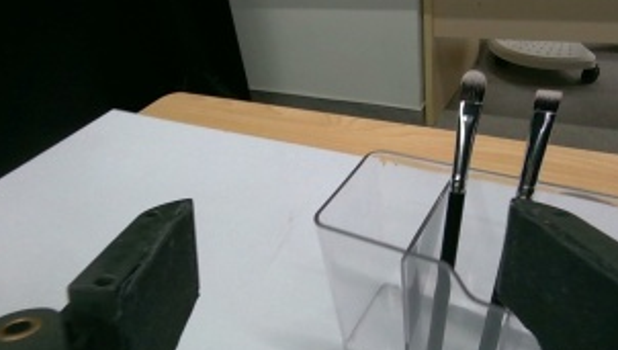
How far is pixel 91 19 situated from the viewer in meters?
1.341

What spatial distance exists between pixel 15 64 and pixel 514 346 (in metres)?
1.390

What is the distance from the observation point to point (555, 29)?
122.0 centimetres

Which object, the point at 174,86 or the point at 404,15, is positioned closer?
the point at 404,15

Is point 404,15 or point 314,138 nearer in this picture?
point 314,138

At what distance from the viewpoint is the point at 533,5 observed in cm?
121.1

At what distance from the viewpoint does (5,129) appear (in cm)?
119.7

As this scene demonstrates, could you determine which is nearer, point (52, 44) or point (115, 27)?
point (52, 44)

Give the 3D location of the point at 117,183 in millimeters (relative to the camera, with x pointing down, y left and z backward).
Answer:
(9, 191, -445)

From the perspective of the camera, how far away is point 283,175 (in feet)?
1.331

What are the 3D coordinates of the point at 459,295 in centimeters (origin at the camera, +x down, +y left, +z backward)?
(4.6, -5.7, -16.7)

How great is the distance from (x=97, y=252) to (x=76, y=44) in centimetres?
117.5

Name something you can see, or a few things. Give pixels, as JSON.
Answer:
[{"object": "clear plastic divided holder", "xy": [389, 260]}]

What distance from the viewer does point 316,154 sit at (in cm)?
42.3

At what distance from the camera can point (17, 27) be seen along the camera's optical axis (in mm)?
1188

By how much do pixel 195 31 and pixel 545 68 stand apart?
125.1 cm

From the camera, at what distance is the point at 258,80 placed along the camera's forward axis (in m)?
1.829

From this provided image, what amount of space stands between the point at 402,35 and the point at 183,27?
71.1cm
